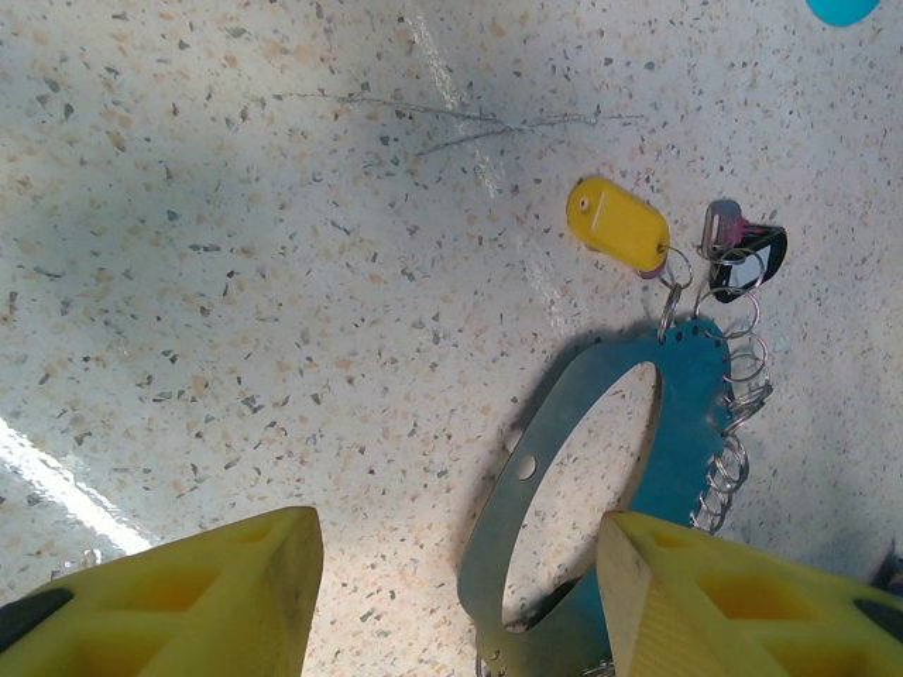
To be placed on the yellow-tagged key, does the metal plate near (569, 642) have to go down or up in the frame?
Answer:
up
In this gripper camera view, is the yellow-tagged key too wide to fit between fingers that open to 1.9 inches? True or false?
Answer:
False
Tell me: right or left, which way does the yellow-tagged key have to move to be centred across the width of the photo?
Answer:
left
